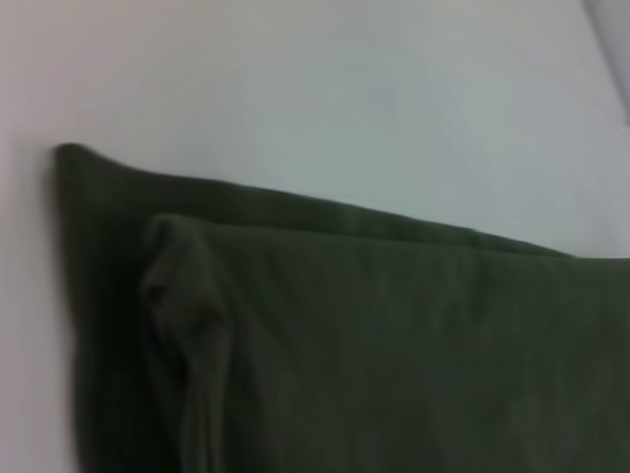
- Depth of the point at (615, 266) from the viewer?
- 48.1 centimeters.
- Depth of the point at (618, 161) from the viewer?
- 72.2 centimeters.
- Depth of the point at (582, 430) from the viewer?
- 37.4 centimeters.
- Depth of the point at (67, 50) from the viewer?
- 22.2 centimeters.
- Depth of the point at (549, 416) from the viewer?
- 35.6 centimeters.
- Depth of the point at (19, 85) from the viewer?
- 20.3 centimeters.
